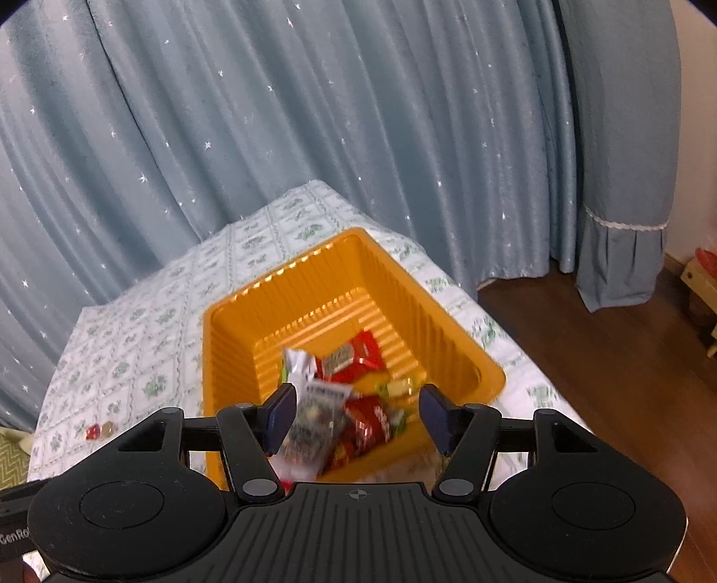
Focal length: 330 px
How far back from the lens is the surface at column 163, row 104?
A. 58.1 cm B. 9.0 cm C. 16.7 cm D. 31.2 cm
A. 58.1 cm

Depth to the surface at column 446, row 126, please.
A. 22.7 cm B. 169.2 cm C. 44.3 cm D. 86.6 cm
D. 86.6 cm

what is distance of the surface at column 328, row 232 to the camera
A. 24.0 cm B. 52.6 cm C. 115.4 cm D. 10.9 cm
B. 52.6 cm

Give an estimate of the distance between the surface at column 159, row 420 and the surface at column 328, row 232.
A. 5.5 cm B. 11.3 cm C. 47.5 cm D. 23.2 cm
C. 47.5 cm

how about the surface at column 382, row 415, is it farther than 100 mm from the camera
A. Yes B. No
A. Yes

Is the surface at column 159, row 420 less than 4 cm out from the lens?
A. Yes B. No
B. No

